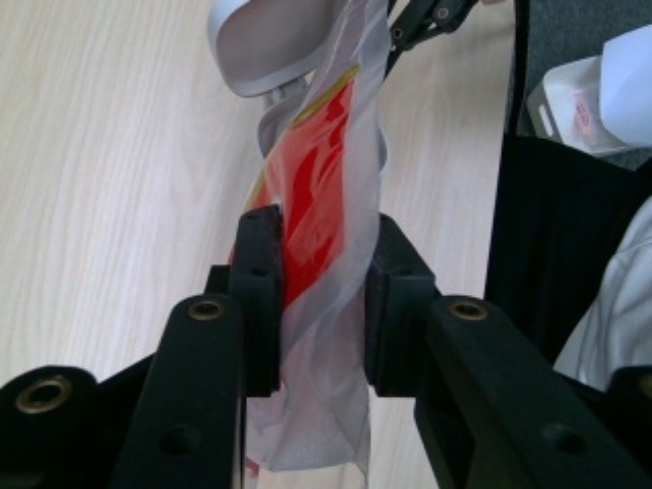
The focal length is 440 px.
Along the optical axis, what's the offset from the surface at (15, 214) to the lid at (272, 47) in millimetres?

-109 mm

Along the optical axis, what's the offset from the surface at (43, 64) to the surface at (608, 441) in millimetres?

-327 mm

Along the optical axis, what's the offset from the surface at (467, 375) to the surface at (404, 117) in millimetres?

317 mm

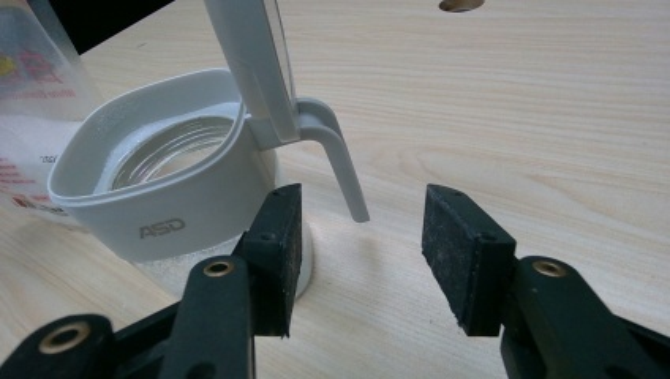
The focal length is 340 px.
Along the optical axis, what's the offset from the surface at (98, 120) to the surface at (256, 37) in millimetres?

-57 mm

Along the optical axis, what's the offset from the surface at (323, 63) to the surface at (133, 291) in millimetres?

-148 mm

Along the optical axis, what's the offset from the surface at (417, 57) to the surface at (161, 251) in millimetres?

-202 mm

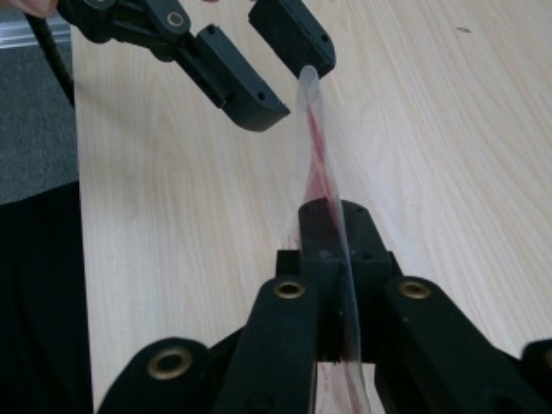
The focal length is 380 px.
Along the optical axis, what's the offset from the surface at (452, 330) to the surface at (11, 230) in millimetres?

294 mm

